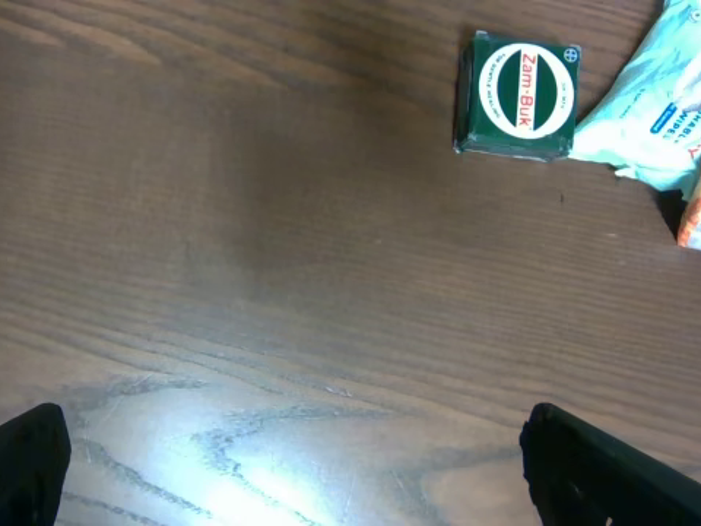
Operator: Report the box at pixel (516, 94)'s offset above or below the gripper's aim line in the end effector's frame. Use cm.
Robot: It's 4.1 cm up.
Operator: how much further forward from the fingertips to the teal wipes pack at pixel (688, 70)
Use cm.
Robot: The teal wipes pack at pixel (688, 70): 21.3 cm.
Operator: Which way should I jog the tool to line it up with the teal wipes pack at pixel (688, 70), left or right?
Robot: The answer is right.
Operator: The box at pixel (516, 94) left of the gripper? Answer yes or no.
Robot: No
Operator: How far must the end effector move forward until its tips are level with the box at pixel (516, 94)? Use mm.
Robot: 206 mm along the approach axis.
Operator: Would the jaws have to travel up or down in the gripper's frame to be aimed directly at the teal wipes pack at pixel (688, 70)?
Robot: It's up.
